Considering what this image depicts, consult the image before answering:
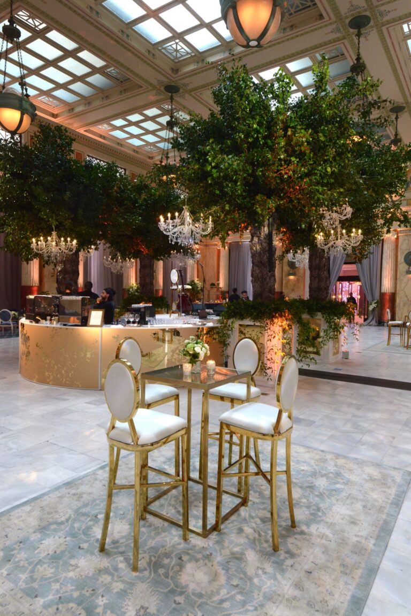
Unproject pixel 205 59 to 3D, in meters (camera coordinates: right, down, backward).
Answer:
(-0.01, -5.36, -8.66)

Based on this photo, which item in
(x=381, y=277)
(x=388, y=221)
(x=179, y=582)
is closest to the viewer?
(x=179, y=582)

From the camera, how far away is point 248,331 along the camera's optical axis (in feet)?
21.6

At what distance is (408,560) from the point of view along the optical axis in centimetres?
223

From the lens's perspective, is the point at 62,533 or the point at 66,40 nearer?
the point at 62,533

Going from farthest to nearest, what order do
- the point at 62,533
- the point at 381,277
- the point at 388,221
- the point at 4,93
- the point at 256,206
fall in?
the point at 381,277, the point at 388,221, the point at 256,206, the point at 4,93, the point at 62,533

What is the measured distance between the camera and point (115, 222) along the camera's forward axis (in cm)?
859

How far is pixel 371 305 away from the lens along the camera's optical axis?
54.0ft

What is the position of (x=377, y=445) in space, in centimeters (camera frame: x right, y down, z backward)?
(166, 133, -388)

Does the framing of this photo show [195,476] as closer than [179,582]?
No

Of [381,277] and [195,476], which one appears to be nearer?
[195,476]

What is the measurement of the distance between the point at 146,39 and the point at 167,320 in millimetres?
5765

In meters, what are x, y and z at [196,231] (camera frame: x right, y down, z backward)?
(-0.18, -1.47, -7.70)

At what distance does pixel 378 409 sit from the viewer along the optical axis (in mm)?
5113

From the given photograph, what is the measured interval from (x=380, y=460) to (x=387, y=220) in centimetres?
524

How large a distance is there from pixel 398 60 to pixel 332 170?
484cm

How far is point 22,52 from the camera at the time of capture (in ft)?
28.6

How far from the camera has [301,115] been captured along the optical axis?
17.9 ft

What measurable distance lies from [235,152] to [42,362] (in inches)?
163

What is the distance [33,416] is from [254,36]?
13.9 ft

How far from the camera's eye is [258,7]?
2.58 meters

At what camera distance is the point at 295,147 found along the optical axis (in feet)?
16.8

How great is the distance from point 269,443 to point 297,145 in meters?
3.61
